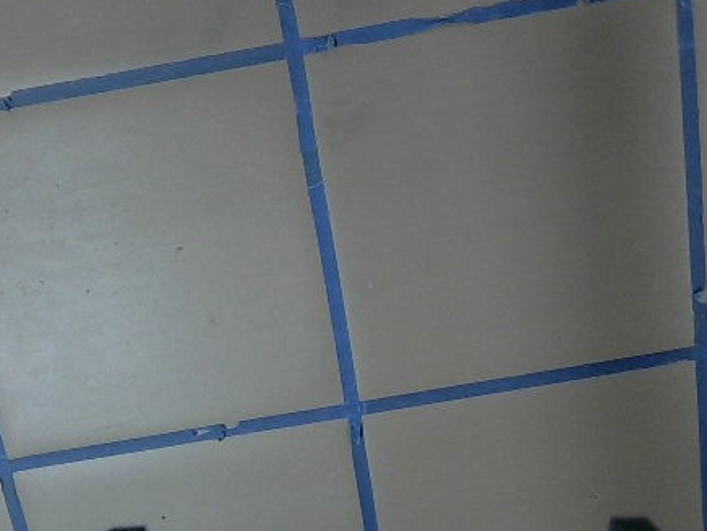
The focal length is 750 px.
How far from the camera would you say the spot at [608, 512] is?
About 21.6 in.
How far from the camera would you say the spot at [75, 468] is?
About 20.4 in.
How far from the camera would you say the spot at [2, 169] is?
About 18.4 in.
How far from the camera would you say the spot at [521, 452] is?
About 21.0 in.
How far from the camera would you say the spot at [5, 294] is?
About 19.1 in.
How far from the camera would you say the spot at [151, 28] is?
About 17.8 in.
